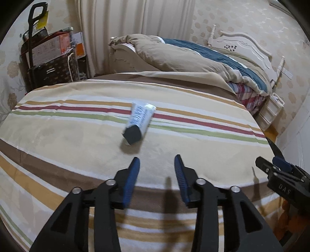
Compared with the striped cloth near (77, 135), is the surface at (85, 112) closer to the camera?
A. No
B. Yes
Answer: A.
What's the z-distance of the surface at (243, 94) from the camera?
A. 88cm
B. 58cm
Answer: B.
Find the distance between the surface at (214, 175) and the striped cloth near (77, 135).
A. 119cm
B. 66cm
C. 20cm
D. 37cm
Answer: C.
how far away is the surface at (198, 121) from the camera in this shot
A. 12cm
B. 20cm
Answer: B.
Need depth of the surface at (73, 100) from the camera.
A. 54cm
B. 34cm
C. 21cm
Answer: C.
